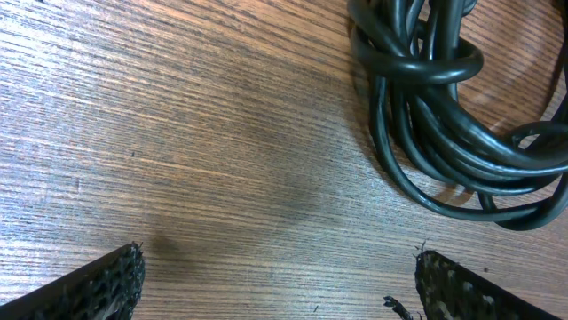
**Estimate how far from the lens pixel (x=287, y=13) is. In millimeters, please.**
99 millimeters or so.

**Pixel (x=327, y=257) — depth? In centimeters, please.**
12.8 centimeters from the camera.

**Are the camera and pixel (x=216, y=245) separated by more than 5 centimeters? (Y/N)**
Y

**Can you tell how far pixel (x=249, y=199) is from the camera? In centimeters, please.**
11.1 centimeters from the camera.

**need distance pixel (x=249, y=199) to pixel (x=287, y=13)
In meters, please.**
I get 0.068 meters.

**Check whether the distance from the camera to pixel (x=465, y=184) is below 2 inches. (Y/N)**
N

